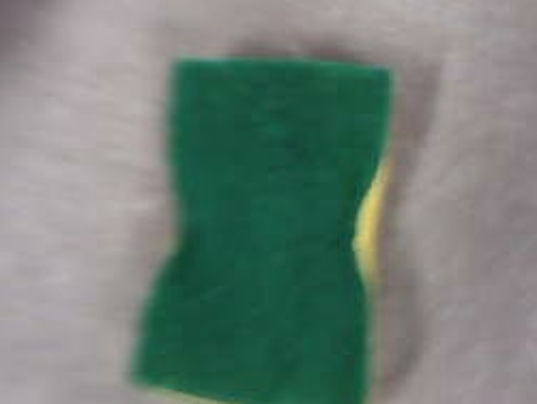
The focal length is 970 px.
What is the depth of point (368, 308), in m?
0.269
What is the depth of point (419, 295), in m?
0.292
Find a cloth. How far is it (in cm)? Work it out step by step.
Pixel: (265, 237)
Edges: (177, 218), (379, 246)
Span in the image = sqrt((379 - 177)**2 + (246 - 218)**2) = 204 px
Actual span ~ 6.0 cm
Depth = focal length * actual span / span in the image = 970 * 6.0 / 204 = 28.5 cm
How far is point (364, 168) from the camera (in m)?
0.277
